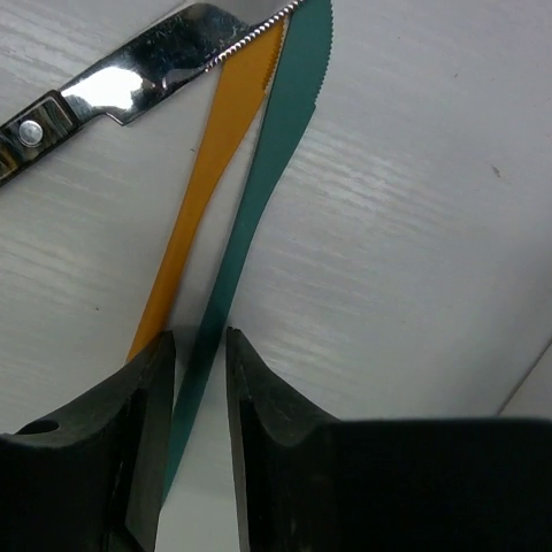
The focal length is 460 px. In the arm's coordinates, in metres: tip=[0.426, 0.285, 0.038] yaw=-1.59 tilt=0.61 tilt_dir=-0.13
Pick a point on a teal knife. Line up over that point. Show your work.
Teal knife: at (307, 46)
Going straight down, the gripper lands at: (199, 334)
Gap right in the picture ≈ 0.031 m
Gap up in the picture ≈ 0.087 m
Picture right, in the arm's axes = (cos(yaw), sin(yaw)) = (cos(-1.59), sin(-1.59)) = (-0.019, -1.000)
Picture up, in the arm's axes = (-sin(yaw), cos(yaw)) = (1.000, -0.019)
Move = gap right · picture right + gap up · picture up = 0.031 · (-0.019, -1.000) + 0.087 · (1.000, -0.019) = (0.086, -0.033) m
Target = tip + move = (0.426, 0.285) + (0.086, -0.033) = (0.512, 0.252) m
Distance to move = √(0.086² + (-0.033)²) = 0.092 m
Already lined up (within 0.02 m)? 0.092 ≥ 0.02, so no
